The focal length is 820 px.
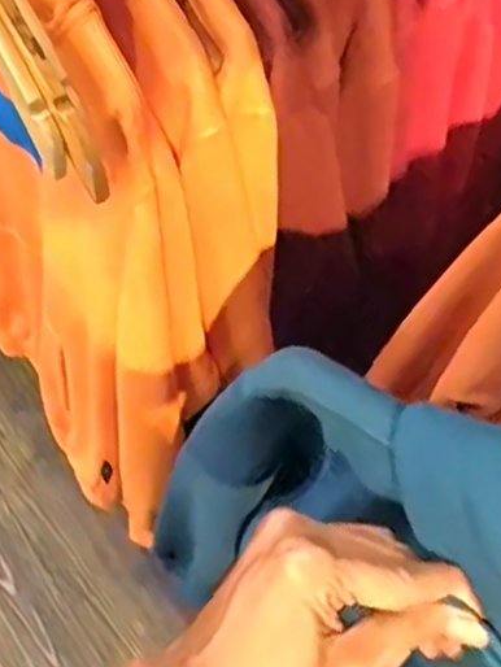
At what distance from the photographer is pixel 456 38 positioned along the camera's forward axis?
29.05 inches

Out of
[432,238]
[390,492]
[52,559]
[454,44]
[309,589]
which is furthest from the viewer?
[52,559]

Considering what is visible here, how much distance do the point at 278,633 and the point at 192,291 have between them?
0.37 metres

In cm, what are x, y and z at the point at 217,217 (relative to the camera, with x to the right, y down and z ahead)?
(-2.7, -9.4, 64.6)

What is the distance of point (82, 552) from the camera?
56.59 inches

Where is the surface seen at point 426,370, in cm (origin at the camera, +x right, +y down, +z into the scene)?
(13.5, 2.5, 66.8)

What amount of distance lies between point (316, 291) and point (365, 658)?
20.48 inches

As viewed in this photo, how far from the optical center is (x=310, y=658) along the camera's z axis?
0.34 m

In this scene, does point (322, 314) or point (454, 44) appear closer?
point (454, 44)

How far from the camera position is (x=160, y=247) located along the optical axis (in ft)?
2.07

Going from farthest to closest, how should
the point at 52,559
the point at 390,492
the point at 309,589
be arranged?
the point at 52,559
the point at 390,492
the point at 309,589

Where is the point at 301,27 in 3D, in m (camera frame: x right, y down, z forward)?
(0.040, -0.235, 0.606)

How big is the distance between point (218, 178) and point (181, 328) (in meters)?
0.14

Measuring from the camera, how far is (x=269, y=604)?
0.34 metres

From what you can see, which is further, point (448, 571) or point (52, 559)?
point (52, 559)

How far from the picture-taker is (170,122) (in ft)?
1.89

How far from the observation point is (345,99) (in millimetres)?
667

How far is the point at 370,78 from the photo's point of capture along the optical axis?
658mm

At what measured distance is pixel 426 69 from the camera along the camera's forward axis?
74.7 cm

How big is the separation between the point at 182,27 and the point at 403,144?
29.5 centimetres

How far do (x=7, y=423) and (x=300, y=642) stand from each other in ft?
4.17

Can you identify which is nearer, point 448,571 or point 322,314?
point 448,571

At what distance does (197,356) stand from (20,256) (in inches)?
12.36
